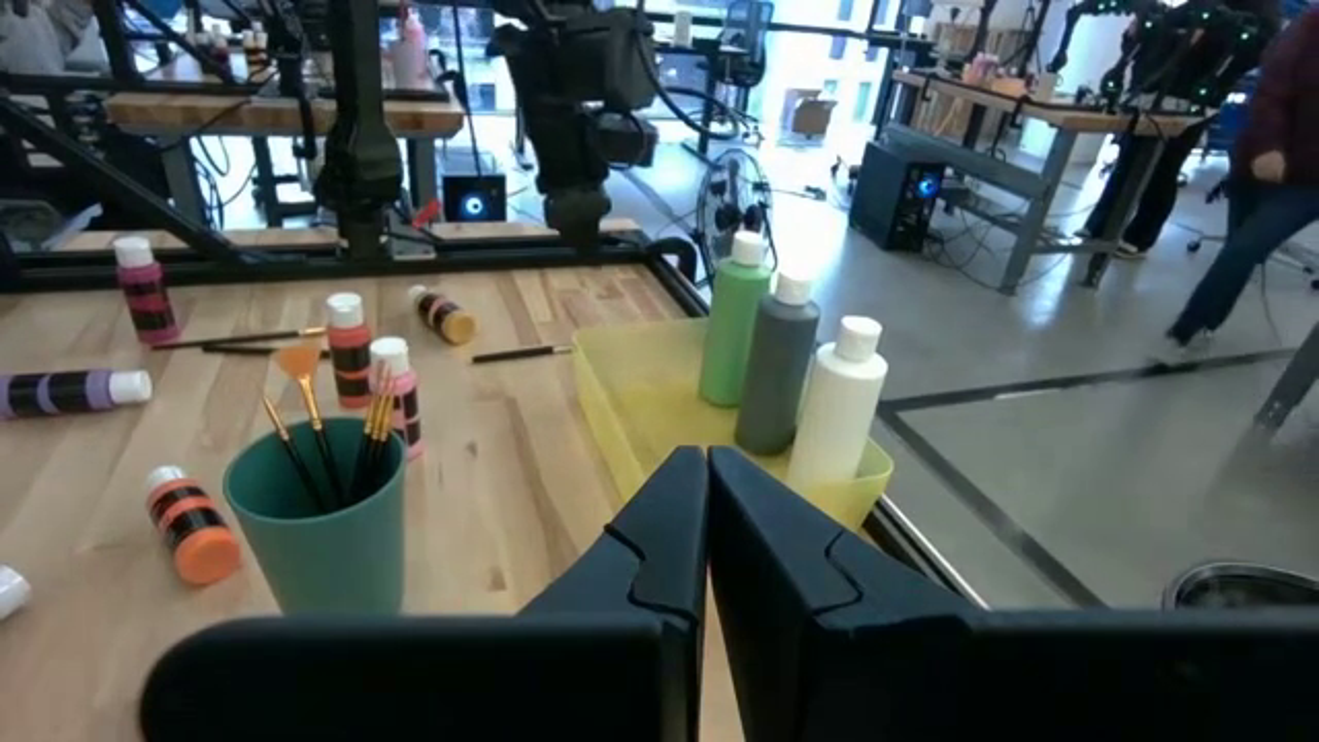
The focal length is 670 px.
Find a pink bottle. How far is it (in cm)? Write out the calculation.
Pixel: (139, 268)
Opposite edges: (128, 237), (161, 343)
Size in pixels = sqrt((161 - 128)**2 + (343 - 237)**2) = 111 px
Physical size ~ 10.3 cm
Depth = focal length * physical size / size in pixels = 670 * 10.3 / 111 = 62.2 cm
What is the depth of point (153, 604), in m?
0.401
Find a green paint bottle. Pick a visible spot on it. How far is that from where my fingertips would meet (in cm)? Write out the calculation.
Where the fingertips would meet: at (721, 477), depth ~ 10.9 cm
Green paint bottle: at (745, 275), depth ~ 58.1 cm
Forward = object depth - fingertip depth = 58.1 - 10.9 = 47.2 cm
Right of the fingertips ~ 6.6 cm
Down from the fingertips ~ -9.5 cm
Distance = sqrt(forward**2 + right**2 + down**2) = sqrt(47.2**2 + 6.6**2 + (-9.5)**2) = 48.6 cm
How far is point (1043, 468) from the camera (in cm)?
202.8
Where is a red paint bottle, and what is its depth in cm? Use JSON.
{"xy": [345, 328], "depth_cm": 55.4}
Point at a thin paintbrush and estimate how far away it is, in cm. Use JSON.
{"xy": [281, 431], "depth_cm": 36.1}
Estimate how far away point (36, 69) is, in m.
1.535
